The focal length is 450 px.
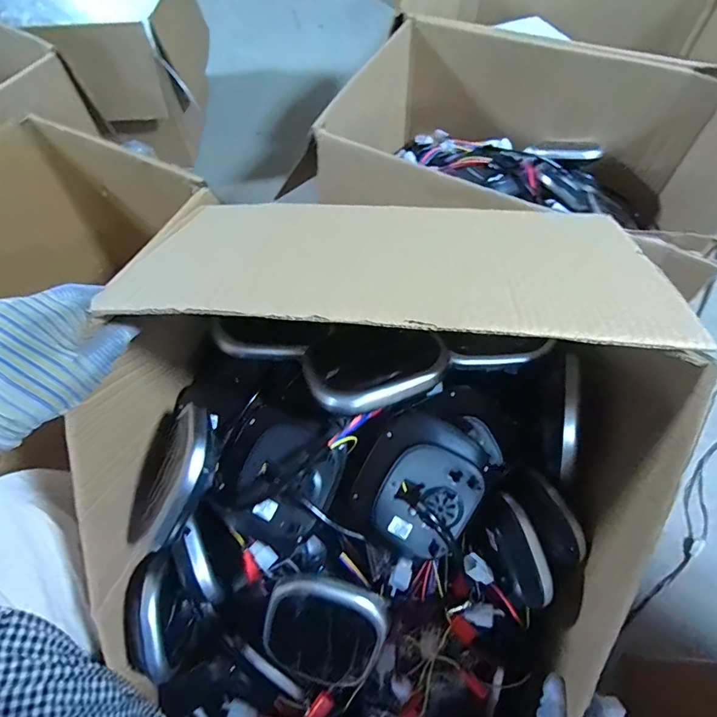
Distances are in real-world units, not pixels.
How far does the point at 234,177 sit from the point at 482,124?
2.607ft

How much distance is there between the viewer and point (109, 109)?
45.55 inches

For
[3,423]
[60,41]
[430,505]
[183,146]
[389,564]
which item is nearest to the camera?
[3,423]

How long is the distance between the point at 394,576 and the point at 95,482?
0.30 metres

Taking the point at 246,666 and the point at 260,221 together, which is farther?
the point at 246,666

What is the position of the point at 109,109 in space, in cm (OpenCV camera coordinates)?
(-64.4, -64.6, 115.7)

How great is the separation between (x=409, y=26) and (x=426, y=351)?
82.2 centimetres

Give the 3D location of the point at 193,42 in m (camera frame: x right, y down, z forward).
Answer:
(-0.508, -0.973, 1.377)

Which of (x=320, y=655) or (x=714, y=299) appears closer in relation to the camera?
(x=320, y=655)

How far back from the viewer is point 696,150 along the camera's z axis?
86.4 cm

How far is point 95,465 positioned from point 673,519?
102.2 centimetres

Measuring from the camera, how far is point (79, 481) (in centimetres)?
37.2

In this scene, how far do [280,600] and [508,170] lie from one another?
2.590 feet

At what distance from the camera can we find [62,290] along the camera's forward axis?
326mm

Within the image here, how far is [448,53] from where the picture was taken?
0.97 meters

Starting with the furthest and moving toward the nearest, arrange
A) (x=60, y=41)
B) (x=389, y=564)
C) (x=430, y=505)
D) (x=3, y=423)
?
(x=60, y=41)
(x=389, y=564)
(x=430, y=505)
(x=3, y=423)

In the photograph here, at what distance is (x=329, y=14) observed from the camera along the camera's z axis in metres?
1.96

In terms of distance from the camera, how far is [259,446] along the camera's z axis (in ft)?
1.50

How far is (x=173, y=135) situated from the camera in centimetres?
130.4

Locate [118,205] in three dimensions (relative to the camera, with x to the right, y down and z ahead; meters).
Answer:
(-0.489, -0.311, 0.909)

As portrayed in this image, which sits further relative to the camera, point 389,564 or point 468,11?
point 468,11

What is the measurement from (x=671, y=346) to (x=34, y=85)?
3.578 ft

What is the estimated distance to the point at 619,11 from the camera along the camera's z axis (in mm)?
1153
